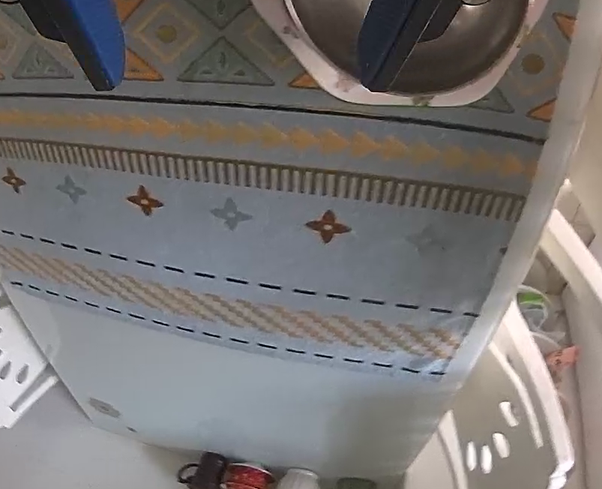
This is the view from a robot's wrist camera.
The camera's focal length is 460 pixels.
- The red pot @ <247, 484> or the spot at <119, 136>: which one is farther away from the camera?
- The red pot @ <247, 484>.
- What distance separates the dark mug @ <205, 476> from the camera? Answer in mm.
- 962 millimeters.
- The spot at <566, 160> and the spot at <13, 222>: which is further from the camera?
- The spot at <13, 222>.
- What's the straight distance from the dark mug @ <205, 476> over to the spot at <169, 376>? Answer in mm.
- 370 millimeters.
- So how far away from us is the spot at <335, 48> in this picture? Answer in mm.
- 214 millimeters.
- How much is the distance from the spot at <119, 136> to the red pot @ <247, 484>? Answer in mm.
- 828 millimeters.
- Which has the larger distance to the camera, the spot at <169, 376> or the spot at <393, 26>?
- The spot at <169, 376>.
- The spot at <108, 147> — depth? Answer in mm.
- 441 millimeters.
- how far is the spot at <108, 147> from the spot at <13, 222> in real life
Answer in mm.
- 252 millimeters.
